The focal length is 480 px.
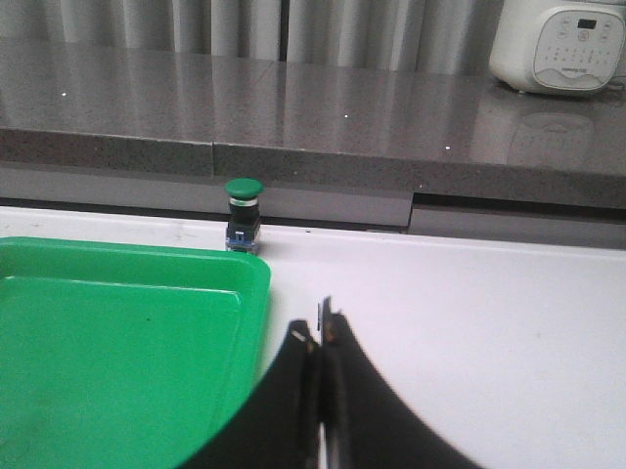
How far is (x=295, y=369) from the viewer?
87mm

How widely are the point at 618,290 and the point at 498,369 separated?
20.8 centimetres

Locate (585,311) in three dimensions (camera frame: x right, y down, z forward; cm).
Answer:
(25.5, 8.1, 44.9)

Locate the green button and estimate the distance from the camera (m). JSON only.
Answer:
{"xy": [243, 209], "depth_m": 0.463}

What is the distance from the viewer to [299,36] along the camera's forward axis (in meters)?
1.065

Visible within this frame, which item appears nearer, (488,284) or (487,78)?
(488,284)

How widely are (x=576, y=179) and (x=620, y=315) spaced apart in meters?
0.148

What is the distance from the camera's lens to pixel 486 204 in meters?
0.553

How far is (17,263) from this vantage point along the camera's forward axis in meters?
0.424

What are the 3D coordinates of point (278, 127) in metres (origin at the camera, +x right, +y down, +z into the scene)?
(-0.039, -0.116, 0.583)

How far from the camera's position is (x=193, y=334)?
1.234ft

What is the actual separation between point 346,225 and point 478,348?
8.91 inches

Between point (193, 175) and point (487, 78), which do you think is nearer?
point (193, 175)

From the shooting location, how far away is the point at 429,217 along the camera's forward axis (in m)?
0.561

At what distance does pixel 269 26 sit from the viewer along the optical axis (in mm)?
1056

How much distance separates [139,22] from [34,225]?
2.304ft

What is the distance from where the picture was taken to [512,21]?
883mm

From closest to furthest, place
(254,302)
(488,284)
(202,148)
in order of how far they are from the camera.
(254,302)
(488,284)
(202,148)
